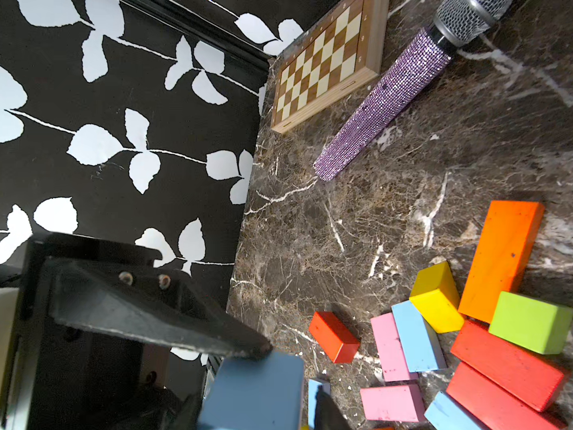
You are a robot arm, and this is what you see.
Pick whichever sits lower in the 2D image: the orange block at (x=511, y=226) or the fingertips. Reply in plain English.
The fingertips are lower in the 2D image.
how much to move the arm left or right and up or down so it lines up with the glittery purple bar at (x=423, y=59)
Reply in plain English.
16.0 centimetres right and 12.4 centimetres up in the end effector's frame.
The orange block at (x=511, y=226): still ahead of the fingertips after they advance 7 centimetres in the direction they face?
Yes
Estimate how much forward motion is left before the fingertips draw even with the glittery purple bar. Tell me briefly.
24.7 centimetres along the approach axis.
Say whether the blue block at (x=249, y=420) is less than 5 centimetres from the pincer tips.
Yes
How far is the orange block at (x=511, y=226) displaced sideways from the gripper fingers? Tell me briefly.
Best guess: 19.1 centimetres right.
